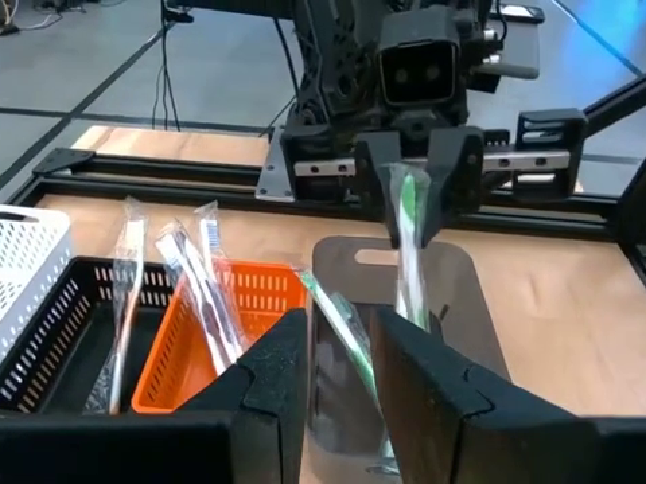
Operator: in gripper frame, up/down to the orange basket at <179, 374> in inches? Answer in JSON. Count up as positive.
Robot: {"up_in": -6.7}
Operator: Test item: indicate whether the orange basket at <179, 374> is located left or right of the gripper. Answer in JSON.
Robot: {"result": "left"}
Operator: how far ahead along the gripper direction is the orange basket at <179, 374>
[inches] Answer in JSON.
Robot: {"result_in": 8.2}
